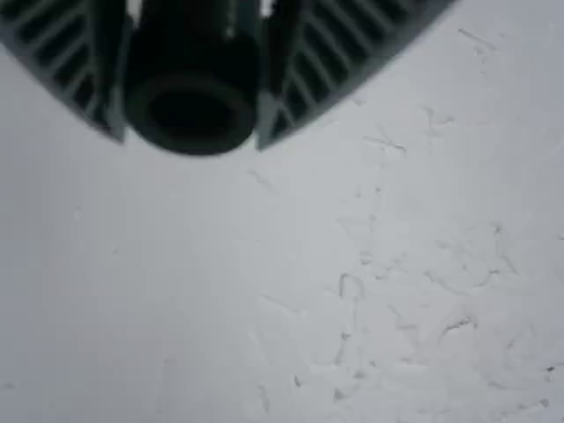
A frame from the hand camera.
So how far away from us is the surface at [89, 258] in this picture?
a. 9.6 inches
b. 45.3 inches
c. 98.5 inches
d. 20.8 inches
a

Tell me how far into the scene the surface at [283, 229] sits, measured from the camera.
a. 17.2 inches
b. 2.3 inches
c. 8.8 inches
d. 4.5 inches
c

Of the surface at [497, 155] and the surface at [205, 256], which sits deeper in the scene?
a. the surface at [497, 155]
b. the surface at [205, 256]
b

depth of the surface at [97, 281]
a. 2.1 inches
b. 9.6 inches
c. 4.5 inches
b

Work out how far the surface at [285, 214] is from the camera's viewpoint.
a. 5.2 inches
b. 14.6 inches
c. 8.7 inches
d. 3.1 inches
c

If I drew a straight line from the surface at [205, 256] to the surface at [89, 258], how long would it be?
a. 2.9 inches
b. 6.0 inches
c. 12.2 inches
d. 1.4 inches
a

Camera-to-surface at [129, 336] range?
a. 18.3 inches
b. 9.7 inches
b

